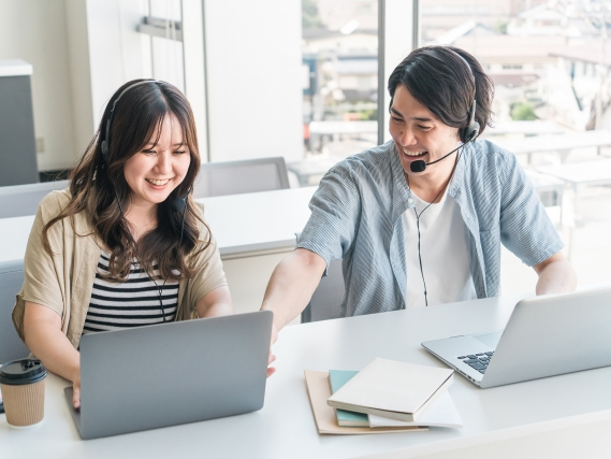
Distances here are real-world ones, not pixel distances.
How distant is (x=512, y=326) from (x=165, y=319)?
0.79 m

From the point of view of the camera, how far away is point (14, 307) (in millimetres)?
1636

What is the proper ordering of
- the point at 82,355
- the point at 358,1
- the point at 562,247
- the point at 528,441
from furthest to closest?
1. the point at 358,1
2. the point at 562,247
3. the point at 528,441
4. the point at 82,355

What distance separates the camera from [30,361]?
4.02ft

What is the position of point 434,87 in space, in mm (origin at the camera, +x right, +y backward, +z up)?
(281, -1698, 309)

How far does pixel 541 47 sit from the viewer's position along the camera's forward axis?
3.20m

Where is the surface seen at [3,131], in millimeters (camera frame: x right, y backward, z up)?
(-1680, -4329, 544)

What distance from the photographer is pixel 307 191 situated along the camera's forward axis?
2.93m

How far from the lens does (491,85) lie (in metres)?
1.79

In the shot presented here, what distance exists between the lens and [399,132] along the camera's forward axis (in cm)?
176

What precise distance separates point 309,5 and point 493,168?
269 cm

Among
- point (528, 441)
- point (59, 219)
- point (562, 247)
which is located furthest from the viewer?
point (562, 247)

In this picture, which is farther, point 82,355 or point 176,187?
point 176,187

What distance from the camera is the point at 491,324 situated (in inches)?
66.4

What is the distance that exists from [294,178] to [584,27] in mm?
2006

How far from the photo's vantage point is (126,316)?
1.68m

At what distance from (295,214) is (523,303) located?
4.73 ft

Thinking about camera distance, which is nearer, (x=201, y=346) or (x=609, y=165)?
(x=201, y=346)

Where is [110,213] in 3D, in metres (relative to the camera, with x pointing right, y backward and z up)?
(-0.41, -1.64, 0.03)

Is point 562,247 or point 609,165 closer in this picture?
point 562,247

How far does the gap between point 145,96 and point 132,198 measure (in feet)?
0.79

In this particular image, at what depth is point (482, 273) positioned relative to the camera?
189 centimetres

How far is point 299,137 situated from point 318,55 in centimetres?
49
